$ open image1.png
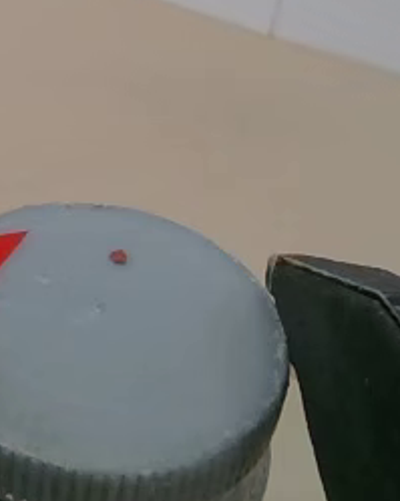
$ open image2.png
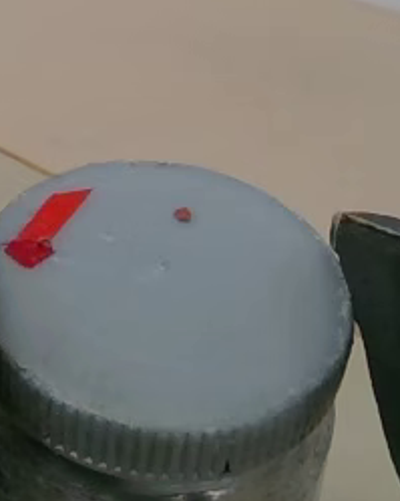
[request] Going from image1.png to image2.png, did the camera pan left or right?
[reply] left
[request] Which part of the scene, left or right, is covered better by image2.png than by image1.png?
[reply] left
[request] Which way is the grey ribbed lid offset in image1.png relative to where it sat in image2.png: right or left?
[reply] left
